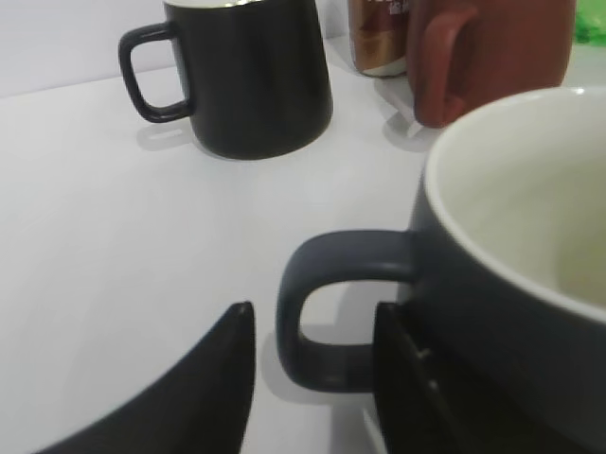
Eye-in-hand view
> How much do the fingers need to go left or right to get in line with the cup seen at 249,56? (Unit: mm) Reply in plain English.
Relative to the jaws, the side-to-side position of the cup seen at 249,56 is 31 millimeters left.
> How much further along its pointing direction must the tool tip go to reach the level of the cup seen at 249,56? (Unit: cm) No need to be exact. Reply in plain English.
Moving straight along its axis, the tool tip reaches the level of the cup seen at 249,56 after 15 centimeters.
